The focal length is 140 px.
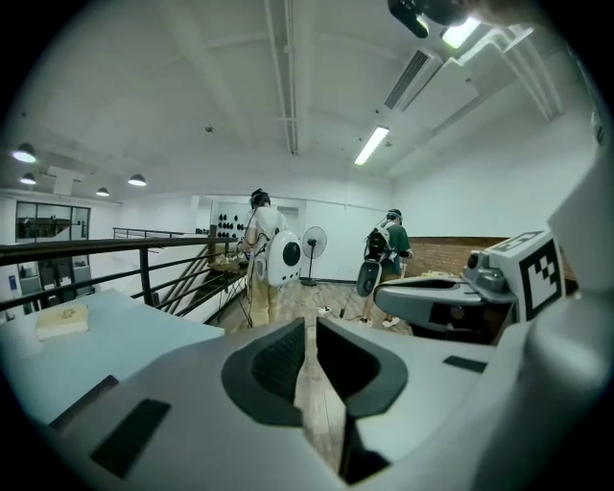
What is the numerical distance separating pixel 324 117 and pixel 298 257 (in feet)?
9.09

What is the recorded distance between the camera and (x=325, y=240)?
3.54 meters

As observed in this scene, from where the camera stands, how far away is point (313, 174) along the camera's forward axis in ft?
11.55

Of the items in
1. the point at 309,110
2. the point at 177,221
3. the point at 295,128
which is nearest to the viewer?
the point at 309,110

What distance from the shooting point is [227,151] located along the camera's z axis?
11.099 feet

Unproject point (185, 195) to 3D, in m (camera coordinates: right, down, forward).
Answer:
(-3.888, -1.627, 3.679)

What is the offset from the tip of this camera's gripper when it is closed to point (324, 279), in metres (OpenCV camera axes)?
(0.436, 0.826, 3.622)

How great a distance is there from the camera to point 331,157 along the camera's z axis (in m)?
3.47

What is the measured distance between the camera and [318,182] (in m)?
3.54

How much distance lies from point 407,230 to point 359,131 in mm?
2387

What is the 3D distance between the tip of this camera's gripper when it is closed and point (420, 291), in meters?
0.10

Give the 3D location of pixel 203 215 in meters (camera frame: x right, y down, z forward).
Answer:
(-3.930, -1.169, 4.752)

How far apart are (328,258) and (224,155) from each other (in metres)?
4.11

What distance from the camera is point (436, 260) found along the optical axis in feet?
7.08

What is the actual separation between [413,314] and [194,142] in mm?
5092

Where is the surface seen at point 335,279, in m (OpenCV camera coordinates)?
(0.723, 0.883, 3.727)

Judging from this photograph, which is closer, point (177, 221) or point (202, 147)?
point (202, 147)

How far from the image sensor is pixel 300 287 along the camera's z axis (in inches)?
123.91

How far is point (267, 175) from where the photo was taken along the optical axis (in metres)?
3.52

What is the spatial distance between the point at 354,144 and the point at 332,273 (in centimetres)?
318.9

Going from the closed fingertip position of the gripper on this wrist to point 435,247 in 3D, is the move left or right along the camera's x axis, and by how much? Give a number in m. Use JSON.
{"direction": "right", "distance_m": 2.359}

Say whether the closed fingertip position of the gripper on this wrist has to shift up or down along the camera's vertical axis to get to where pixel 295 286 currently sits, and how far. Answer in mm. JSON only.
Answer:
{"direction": "down", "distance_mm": 853}

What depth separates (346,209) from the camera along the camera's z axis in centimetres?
359.7

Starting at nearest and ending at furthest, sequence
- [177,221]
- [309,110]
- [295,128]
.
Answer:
[309,110], [295,128], [177,221]

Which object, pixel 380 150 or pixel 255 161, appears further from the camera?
pixel 255 161

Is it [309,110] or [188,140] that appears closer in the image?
[309,110]

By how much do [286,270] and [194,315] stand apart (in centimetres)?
133.6
